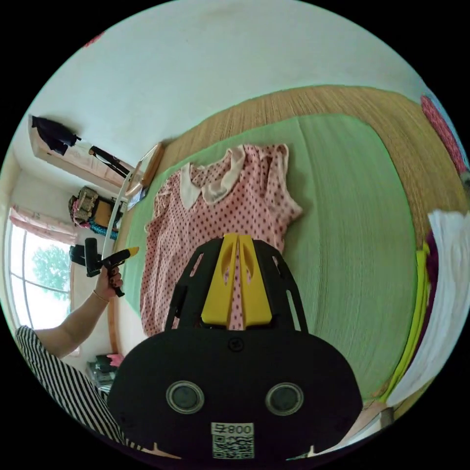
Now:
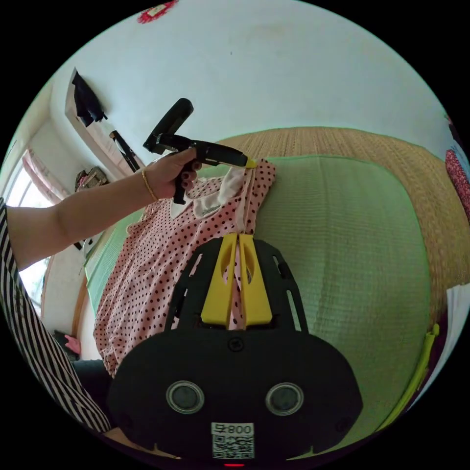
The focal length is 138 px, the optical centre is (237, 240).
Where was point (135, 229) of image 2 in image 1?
[152, 226]
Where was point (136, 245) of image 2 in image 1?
[159, 240]
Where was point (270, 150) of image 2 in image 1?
[252, 121]
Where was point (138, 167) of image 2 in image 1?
[127, 171]
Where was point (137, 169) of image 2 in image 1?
[126, 173]
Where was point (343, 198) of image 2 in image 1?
[326, 155]
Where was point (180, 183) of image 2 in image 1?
moved
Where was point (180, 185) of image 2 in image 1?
moved
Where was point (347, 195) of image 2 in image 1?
[329, 152]
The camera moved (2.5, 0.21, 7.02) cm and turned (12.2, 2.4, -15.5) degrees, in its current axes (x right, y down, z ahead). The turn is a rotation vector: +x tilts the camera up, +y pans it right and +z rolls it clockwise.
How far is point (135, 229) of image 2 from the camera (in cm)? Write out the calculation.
Match in image 1: (152, 226)
Lens distortion: too large to triangulate
Depth by eye ≈ 45.6 cm
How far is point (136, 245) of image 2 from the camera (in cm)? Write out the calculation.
Match in image 1: (159, 240)
Lens distortion: too large to triangulate
Depth by eye ≈ 42.9 cm
